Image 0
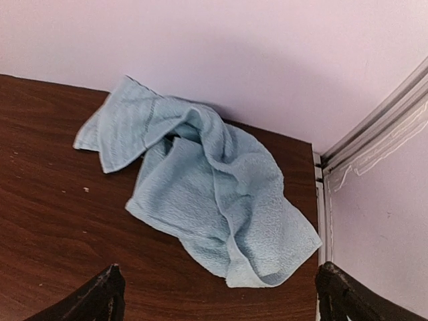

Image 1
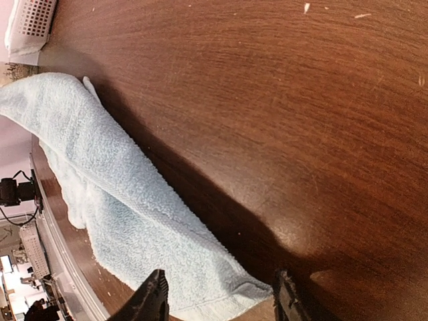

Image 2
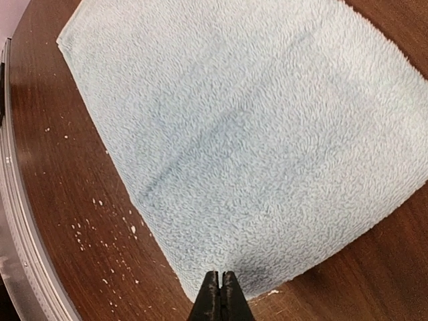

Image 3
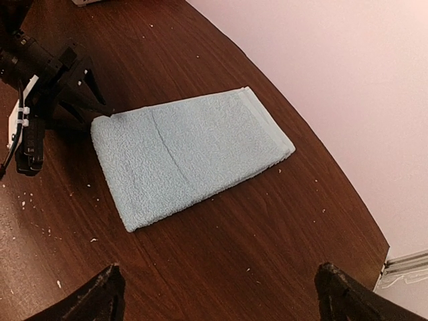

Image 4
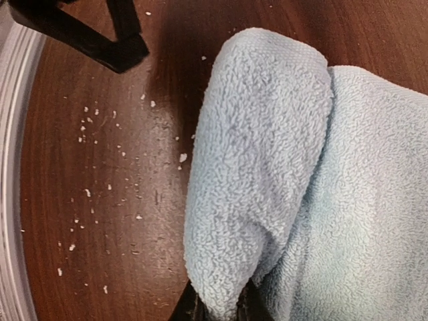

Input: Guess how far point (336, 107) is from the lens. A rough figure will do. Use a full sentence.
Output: The z-distance from the camera to point (336, 107) is 92mm.
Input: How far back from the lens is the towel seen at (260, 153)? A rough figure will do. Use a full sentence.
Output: The distance from the camera to the towel seen at (260, 153) comes out to 74mm.
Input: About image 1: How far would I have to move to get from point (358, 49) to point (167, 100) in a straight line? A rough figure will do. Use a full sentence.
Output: The straight-line distance between point (358, 49) and point (167, 100) is 103mm.
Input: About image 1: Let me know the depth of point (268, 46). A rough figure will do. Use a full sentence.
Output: Point (268, 46) sits 88mm from the camera.
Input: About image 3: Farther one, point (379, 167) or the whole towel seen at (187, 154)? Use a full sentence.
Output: Comparing the whole towel seen at (187, 154) and point (379, 167), the more distant object is point (379, 167).
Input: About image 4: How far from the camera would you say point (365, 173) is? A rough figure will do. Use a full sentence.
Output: The distance from the camera to point (365, 173) comes out to 88mm.
